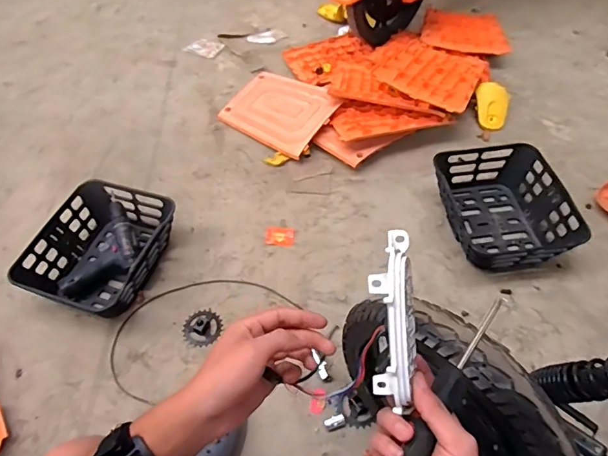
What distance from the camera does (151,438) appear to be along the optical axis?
345 mm

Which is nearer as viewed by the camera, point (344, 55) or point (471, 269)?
point (471, 269)

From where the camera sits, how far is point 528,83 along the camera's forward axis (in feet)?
5.22

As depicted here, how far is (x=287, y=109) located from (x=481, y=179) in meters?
0.59

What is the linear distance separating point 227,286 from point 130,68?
41.78 inches

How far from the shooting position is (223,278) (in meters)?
1.07

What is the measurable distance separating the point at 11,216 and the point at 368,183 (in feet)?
3.20

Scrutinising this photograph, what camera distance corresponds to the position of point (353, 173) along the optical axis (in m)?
1.29

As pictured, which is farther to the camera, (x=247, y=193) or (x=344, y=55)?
(x=344, y=55)

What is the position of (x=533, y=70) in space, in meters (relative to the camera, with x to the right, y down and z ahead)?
(0.785, -0.537, 1.613)

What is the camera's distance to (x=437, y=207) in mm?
1228

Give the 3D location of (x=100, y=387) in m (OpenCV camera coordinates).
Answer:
(-0.421, 0.330, 0.903)

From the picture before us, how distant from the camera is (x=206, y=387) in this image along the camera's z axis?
356mm

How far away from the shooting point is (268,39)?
166.8 centimetres

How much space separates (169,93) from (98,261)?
27.81 inches

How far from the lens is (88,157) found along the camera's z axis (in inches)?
53.51

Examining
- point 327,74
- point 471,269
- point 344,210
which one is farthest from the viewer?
point 327,74

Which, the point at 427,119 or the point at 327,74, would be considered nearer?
the point at 427,119

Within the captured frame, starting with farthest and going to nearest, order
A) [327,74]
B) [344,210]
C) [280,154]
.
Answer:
[327,74], [280,154], [344,210]

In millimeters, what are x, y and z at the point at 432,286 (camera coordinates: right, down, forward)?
(296, 137, 1044)

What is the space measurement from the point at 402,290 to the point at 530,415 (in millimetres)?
275

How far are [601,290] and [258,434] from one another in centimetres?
84.1

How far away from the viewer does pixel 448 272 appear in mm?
1053
